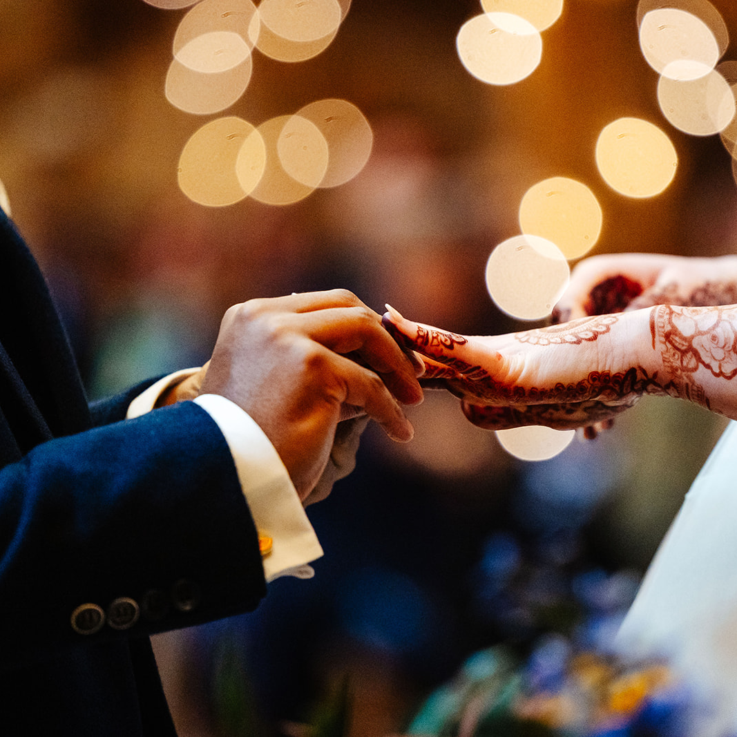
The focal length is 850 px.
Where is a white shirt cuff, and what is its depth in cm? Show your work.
Position in the image: (267, 491)
Endpoints: (218, 396), (307, 577)
Apparent size = sqrt((307 - 218)**2 + (577 - 396)**2) = 202 px
Physical size ~ 8.4 cm
Depth = focal length * physical size / apparent size = 850 * 8.4 / 202 = 35.3 cm
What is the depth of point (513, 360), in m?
0.48
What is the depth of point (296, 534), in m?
0.35
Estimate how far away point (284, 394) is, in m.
0.38
